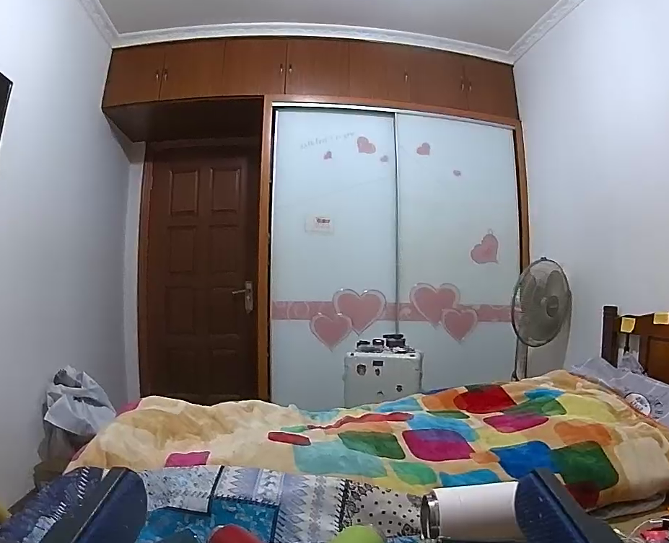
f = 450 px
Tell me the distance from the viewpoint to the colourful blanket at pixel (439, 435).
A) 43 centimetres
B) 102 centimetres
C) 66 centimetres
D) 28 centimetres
B
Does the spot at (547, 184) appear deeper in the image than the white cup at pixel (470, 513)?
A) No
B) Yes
B
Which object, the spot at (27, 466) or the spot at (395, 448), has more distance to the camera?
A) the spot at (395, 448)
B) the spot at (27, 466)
B
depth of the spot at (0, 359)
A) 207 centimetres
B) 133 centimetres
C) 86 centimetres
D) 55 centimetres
B
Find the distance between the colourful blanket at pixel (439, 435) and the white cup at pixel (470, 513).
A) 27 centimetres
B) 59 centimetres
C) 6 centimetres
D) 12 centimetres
B
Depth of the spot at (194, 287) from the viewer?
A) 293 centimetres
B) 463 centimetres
A
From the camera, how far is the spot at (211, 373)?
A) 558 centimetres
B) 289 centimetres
B
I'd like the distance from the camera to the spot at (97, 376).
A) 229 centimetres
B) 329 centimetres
A
